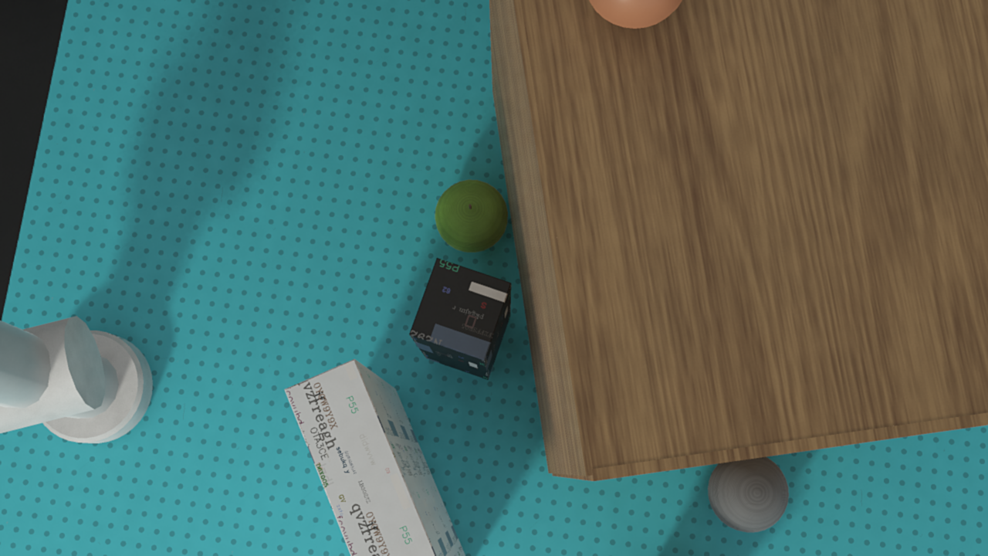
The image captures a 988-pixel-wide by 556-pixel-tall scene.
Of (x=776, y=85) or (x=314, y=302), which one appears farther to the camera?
(x=314, y=302)

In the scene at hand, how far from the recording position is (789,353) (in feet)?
1.842

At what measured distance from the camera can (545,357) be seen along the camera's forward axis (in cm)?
79.4

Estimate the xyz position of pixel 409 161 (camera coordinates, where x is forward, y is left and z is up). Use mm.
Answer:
(1096, 87, 120)

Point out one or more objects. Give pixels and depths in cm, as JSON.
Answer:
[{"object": "ball", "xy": [748, 493], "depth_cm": 96.2}]

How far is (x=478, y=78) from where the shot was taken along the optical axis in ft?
3.645

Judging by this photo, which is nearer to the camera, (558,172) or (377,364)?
(558,172)

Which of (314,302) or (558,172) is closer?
(558,172)

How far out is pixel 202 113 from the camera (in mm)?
1108

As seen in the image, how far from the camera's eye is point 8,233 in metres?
2.008

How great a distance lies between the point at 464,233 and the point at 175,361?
31.8cm

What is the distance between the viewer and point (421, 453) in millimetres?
1021

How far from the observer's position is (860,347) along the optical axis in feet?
1.843

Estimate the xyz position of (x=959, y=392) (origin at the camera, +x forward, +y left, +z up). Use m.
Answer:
(0.557, -0.243, -0.060)

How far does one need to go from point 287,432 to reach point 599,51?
1.950 feet

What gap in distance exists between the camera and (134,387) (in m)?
1.023

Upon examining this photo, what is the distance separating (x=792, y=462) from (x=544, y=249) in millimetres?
522

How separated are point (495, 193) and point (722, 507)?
36.3 cm
